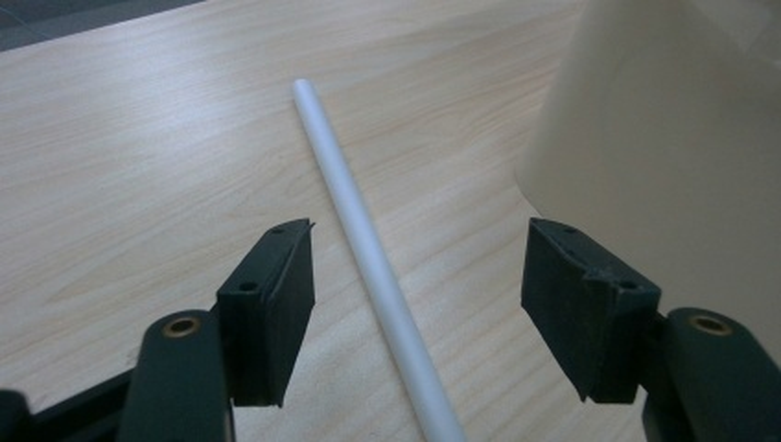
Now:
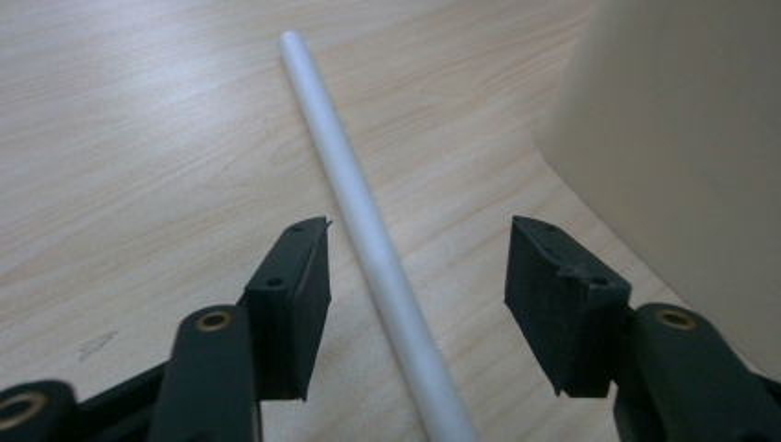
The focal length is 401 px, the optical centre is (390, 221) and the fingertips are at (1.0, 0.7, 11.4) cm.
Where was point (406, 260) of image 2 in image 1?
[402, 279]
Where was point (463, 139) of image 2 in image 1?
[452, 174]
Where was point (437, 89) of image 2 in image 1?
[429, 130]
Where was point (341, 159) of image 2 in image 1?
[347, 192]
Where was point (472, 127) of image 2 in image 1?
[460, 164]
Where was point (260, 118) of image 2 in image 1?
[275, 155]
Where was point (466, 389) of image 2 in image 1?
[453, 388]
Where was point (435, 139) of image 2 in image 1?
[428, 174]
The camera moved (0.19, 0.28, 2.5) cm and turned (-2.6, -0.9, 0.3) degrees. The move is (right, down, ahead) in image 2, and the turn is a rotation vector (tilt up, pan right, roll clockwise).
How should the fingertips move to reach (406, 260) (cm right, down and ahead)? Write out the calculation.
Same point in image 1: (402, 279)
Lens distortion: small
Without the rotation = (402, 279) rotated by (2.6, 0.9, -0.3) degrees = (408, 260)
Shift in x = 408 - 406 = 2 px, too small to triangulate
Depth by eye: about 14.3 cm
Right of the camera = (x - centre x) * depth / focal length = (406 - 390) * 14.3 / 401 = 0.6 cm
Down from the camera = (y - centre y) * depth / focal length = (260 - 221) * 14.3 / 401 = 1.4 cm
Offset = (right, down, depth) - fingertips = (0.6, 1.4, 14.3) - (1.0, 0.7, 11.4) = (-0.4, 0.7, 2.9) cm
Would closing now pinch that exact spot? no
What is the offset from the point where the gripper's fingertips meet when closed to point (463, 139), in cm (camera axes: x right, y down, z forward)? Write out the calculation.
Same point in image 1: (452, 174)
Lens distortion: small
Without the rotation = (452, 174) rotated by (2.6, 0.9, -0.3) degrees = (459, 155)
Shift in y = 155 - 139 = 16 px
Pixels from centre = 155 - 221 = -66 px
Depth = (focal length * move down - pixels from centre * move ahead) / shift = (401 * 0.28 - (-66) * 2.5) / 16 = (112.28 - (-165)) / 16 = 277.28 / 16 = 17.3 cm
Right of the camera = (x - centre x) * depth / focal length = (463 - 390) * 17.3 / 401 = 3.1 cm
Down from the camera = (y - centre y) * depth / focal length = (139 - 221) * 17.3 / 401 = -3.5 cm
Offset = (right, down, depth) - fingertips = (3.1, -3.5, 17.3) - (1.0, 0.7, 11.4) = (2.1, -4.2, 5.9) cm
Would closing now pinch that exact spot? no
